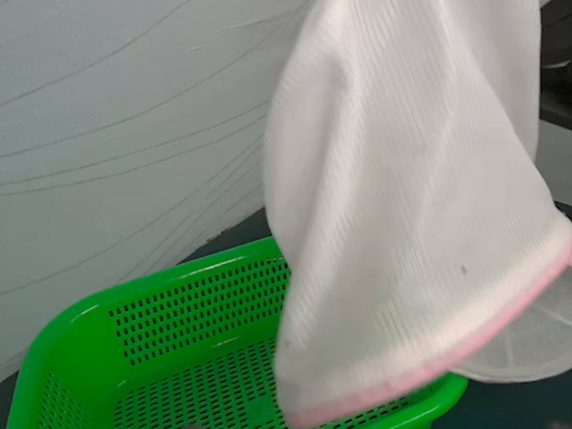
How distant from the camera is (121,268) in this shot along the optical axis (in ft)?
2.357

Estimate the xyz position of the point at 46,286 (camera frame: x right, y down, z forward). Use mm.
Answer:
(-270, 75, 658)

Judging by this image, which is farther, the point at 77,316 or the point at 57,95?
the point at 57,95

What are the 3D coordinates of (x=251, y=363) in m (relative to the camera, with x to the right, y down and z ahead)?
(-0.031, 0.148, 0.572)

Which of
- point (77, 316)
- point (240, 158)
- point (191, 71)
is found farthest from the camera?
point (240, 158)

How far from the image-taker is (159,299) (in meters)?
0.564

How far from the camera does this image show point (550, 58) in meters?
0.204

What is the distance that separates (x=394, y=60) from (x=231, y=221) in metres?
0.668

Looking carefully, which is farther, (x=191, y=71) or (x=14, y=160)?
(x=191, y=71)

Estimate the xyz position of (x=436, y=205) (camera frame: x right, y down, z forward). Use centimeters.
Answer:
(5.3, -0.3, 16.8)

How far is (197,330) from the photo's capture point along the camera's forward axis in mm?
588

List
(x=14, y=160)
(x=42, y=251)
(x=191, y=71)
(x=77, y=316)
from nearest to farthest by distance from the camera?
(x=77, y=316) → (x=14, y=160) → (x=42, y=251) → (x=191, y=71)

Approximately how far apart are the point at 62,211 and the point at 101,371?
0.184m

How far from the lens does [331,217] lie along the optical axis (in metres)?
0.176

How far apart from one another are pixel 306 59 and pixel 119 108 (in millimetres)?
509

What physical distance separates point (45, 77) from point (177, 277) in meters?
0.240

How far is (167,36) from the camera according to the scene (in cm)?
64.9

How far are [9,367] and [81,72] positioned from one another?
32.6cm

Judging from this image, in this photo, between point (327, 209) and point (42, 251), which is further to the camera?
point (42, 251)

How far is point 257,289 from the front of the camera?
0.589 metres

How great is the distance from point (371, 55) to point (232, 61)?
0.586 meters

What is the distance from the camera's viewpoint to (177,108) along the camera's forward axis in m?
0.694

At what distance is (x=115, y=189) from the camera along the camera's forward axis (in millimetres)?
674
